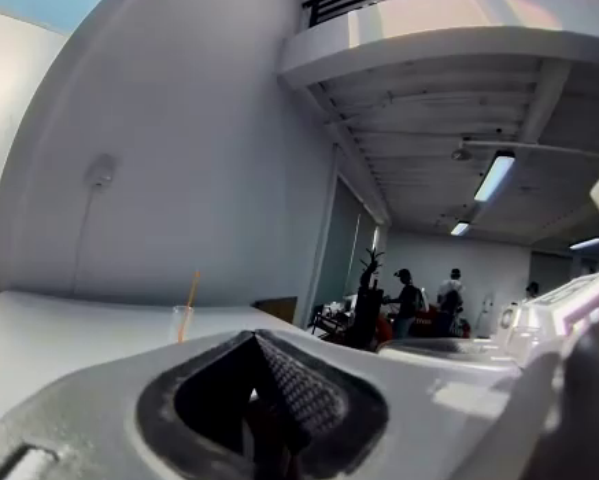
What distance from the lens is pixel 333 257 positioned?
9.772ft

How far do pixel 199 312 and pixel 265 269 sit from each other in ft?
2.147

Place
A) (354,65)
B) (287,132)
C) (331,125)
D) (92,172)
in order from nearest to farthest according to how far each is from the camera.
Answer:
1. (92,172)
2. (354,65)
3. (287,132)
4. (331,125)

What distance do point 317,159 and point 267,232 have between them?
3.048 feet

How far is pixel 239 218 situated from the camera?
117.0 cm

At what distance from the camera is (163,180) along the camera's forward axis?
2.490ft

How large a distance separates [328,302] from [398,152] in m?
2.265

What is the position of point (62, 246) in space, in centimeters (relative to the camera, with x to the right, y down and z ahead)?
(-83.8, 3.0, 44.1)

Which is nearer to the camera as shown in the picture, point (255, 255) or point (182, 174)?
point (182, 174)

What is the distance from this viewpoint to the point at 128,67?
50.4cm

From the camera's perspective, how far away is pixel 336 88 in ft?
5.242

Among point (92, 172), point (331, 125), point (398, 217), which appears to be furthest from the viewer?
point (398, 217)

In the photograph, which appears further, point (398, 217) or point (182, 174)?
point (398, 217)

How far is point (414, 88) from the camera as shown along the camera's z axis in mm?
1406

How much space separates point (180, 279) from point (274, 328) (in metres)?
0.516

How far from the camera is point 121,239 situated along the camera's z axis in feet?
2.088

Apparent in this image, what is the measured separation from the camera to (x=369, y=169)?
9.691ft

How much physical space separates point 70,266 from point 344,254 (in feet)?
10.778

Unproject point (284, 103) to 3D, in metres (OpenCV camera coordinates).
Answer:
(-0.077, -1.021, 1.376)

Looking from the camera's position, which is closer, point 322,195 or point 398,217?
point 322,195

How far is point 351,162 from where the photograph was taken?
2.505m

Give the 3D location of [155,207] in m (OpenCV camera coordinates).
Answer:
(-0.617, -0.141, 0.746)

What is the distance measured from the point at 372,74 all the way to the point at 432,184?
224.0cm
